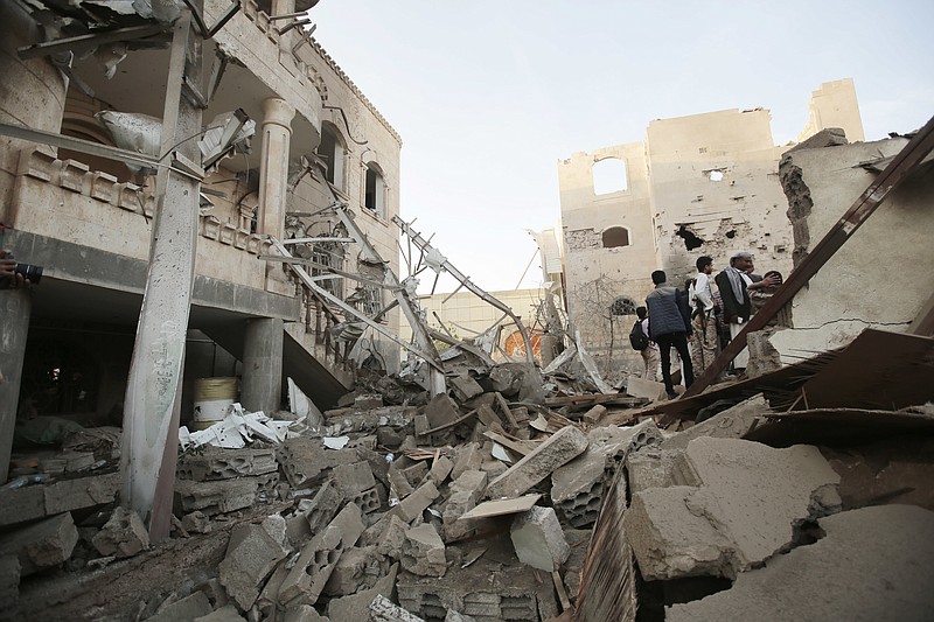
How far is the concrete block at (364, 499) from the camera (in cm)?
446.1
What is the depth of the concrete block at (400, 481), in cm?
460.9
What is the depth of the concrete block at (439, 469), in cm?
441.4
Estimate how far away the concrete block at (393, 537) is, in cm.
331.1
